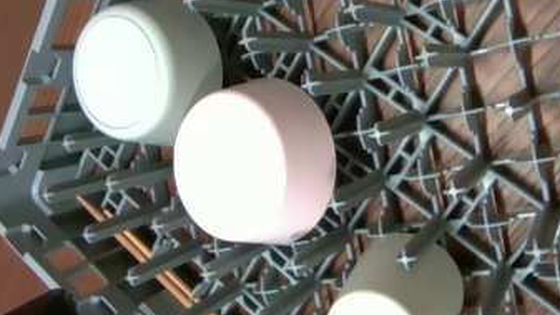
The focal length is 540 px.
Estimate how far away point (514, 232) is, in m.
0.36
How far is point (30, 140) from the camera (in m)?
0.47
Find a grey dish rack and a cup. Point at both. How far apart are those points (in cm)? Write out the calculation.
Grey dish rack: pixel (386, 62), depth ≈ 38.6 cm
Cup: pixel (147, 70), depth ≈ 37.0 cm
Difference in the image plane ≈ 16.6 cm
Depth difference = 38.6 − 37.0 = 1.6 cm
Straight-line distance = √(difference in the image plane² + depth difference²) = √(16.6² + 1.6²) = 16.7 cm
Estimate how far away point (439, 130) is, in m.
0.37
